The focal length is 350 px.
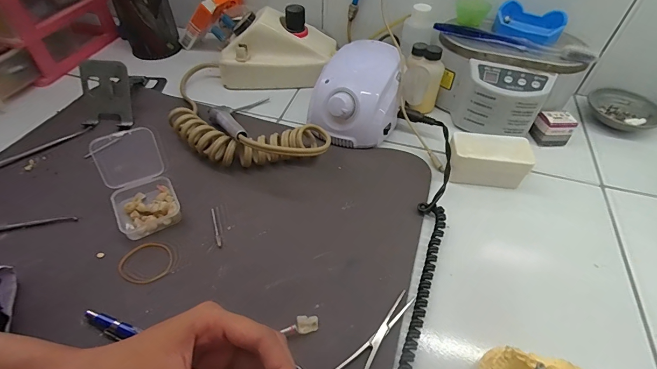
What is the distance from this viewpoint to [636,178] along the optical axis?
44.8 centimetres

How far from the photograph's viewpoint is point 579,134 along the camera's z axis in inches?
18.09

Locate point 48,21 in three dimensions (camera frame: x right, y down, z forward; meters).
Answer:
(-0.398, -0.232, 0.498)

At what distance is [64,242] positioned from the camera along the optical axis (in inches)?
13.23

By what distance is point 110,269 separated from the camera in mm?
314

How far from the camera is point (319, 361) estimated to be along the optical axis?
0.269 m

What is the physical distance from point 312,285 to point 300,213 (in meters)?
0.082

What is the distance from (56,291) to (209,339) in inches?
7.21

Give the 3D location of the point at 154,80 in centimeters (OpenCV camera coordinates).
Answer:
(-26.1, -15.5, 52.6)

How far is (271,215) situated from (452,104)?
0.947ft

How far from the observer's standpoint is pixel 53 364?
0.203 m

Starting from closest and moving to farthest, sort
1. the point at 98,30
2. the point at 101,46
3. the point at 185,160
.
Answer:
1. the point at 185,160
2. the point at 101,46
3. the point at 98,30

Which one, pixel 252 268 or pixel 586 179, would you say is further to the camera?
pixel 586 179

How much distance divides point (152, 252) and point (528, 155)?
395 mm

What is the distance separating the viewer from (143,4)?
0.515 metres

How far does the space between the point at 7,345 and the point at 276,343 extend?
0.166m

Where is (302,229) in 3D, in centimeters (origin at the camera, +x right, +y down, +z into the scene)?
(-2.6, 4.6, 35.5)

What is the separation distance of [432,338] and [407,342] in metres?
0.023

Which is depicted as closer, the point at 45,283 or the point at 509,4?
the point at 45,283

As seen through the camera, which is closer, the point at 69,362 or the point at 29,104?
the point at 69,362

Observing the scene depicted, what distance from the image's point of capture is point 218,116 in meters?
0.426

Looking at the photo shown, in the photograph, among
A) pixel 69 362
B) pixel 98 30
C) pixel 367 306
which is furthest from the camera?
pixel 98 30

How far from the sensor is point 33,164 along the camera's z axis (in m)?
0.400
